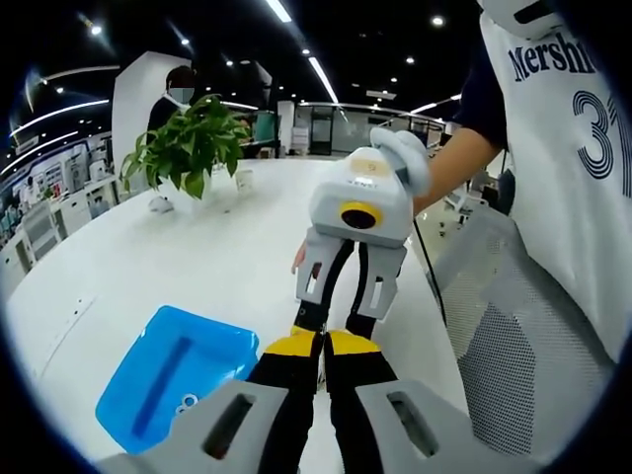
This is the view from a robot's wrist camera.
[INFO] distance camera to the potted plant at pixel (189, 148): 362mm
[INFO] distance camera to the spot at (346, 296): 291mm
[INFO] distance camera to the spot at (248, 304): 264mm
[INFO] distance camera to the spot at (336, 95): 4937mm
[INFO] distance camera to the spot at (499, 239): 227mm
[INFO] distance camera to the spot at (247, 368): 147mm
